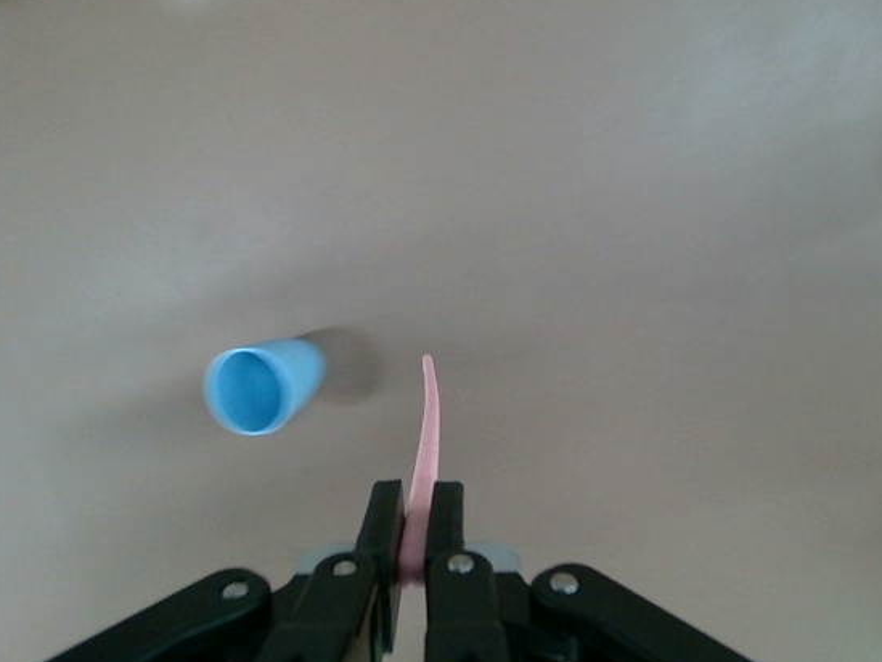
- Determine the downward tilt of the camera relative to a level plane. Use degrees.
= 73
